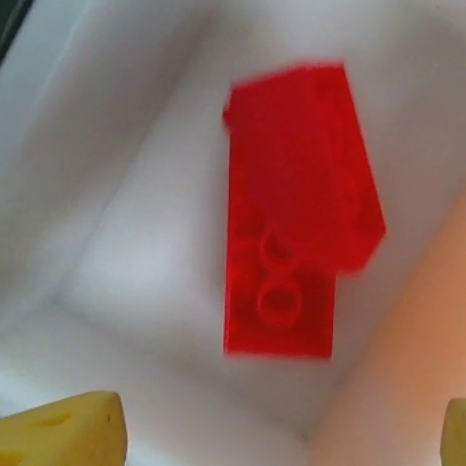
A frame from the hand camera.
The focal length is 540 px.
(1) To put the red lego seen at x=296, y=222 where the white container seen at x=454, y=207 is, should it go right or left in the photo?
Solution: right
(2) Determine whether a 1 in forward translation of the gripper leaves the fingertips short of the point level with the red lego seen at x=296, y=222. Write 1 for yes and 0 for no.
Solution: 1
